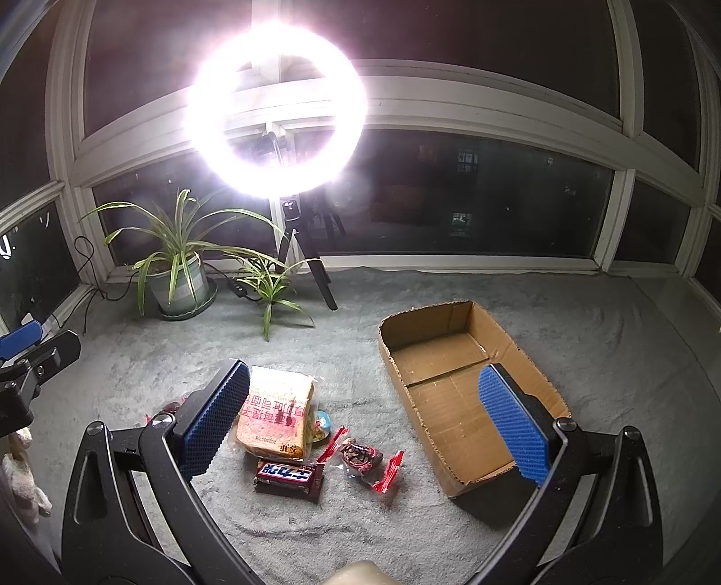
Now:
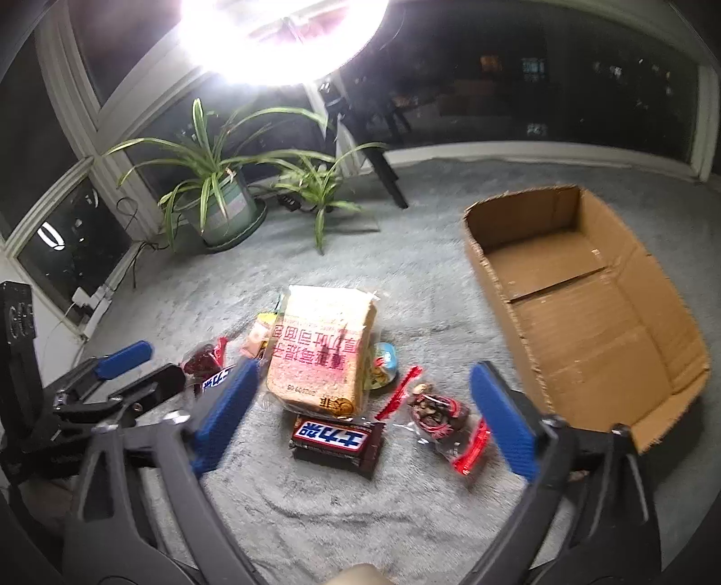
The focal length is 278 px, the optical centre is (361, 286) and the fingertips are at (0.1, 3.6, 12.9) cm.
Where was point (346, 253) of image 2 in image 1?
[287, 342]
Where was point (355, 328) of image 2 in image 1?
[301, 400]
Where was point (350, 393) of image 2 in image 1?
[300, 443]
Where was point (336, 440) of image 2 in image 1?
[291, 475]
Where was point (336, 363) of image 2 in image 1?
[289, 422]
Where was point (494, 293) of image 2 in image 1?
[397, 380]
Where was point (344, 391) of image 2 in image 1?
[295, 441]
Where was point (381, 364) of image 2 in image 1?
[319, 425]
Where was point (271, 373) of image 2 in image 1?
[240, 428]
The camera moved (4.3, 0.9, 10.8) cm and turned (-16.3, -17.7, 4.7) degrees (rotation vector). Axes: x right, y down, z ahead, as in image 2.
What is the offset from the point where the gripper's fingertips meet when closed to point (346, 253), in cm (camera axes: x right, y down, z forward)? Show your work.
Match in image 1: (287, 342)
Lens distortion: too large to triangulate
Estimated depth: about 36.3 cm
Right of the camera = (x - centre x) * depth / focal length = (346 - 361) * 36.3 / 278 = -2.0 cm
Down from the camera = (y - centre y) * depth / focal length = (253 - 286) * 36.3 / 278 = -4.3 cm
Offset = (right, down, depth) - fingertips = (-2.0, -4.3, 36.3) - (0.1, 3.6, 12.9) = (-2.1, -7.9, 23.4) cm
If I closed now, would that point be between the fingertips? no
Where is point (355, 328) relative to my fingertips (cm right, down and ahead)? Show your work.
Match in image 1: (301, 400)
Lens distortion: too large to triangulate
Estimated depth: about 24.0 cm
Right of the camera = (x - centre x) * depth / focal length = (355 - 361) * 24.0 / 278 = -0.5 cm
Down from the camera = (y - centre y) * depth / focal length = (328 - 286) * 24.0 / 278 = 3.6 cm
Offset = (right, down, depth) - fingertips = (-0.5, 3.6, 24.0) - (0.1, 3.6, 12.9) = (-0.6, 0.0, 11.1) cm
If I closed now, would that point be between the fingertips? no
